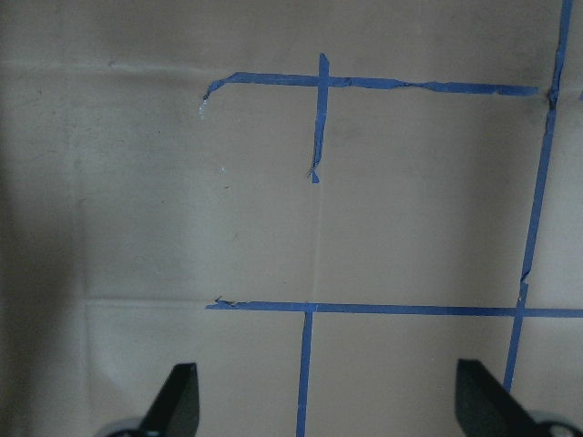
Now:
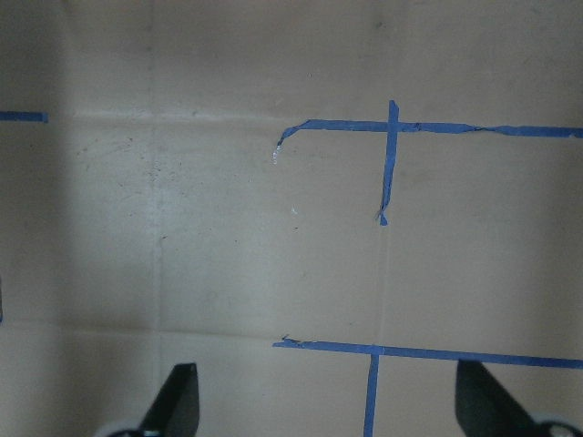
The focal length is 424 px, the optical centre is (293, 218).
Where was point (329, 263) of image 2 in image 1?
[261, 223]
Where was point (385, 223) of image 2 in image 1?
[317, 181]
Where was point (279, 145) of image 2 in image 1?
[205, 99]
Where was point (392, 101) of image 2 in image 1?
[322, 54]
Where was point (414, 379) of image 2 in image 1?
[347, 334]
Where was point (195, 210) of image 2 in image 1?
[117, 170]
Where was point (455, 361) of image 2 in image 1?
[386, 316]
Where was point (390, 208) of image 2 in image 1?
[321, 166]
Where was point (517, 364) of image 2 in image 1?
[443, 315]
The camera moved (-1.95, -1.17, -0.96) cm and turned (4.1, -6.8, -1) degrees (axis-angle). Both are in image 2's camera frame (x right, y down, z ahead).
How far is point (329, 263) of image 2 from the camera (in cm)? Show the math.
In image 1: (261, 223)
Lens distortion: small
Corrected for the turn = (261, 223) rotated by (-4.1, 6.8, 1) degrees = (311, 253)
Parallax in x = 311 − 329 = -18 px
Pixels from centre = 311 − 293 = 18 px
Depth = (focal length × move right − pixels from centre × move ahead) ÷ parallax = (424 × (-1.95) − 18 × (-0.96)) ÷ (-18) = (-826.8 − (-17.28)) ÷ (-18) = -809.52 ÷ (-18) = 45.0 cm
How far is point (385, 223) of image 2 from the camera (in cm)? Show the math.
In image 1: (317, 181)
Lens distortion: small
Corrected for the turn = (317, 181) rotated by (-4.1, 6.8, 1) degrees = (368, 212)
Parallax in x = 368 − 385 = -17 px
Pixels from centre = 368 − 293 = 75 px
Depth = (focal length × move right − pixels from centre × move ahead) ÷ parallax = (424 × (-1.95) − 75 × (-0.96)) ÷ (-17) = (-826.8 − (-72)) ÷ (-17) = -754.8 ÷ (-17) = 44.4 cm
